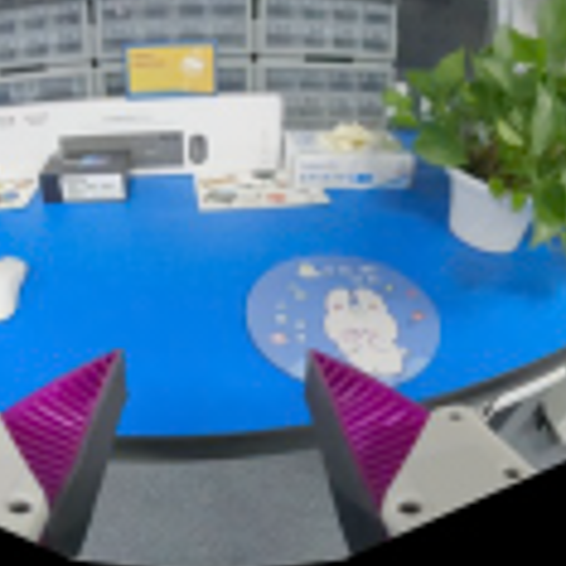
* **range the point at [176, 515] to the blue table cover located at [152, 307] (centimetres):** 82.3
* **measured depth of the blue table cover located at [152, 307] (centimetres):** 44.4
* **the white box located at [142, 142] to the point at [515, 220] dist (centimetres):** 60.3
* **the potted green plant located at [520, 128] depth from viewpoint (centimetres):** 43.6
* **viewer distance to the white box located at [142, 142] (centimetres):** 65.7
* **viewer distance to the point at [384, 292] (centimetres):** 48.7
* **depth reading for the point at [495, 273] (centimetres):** 53.3
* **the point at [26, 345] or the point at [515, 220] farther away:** point at [515, 220]
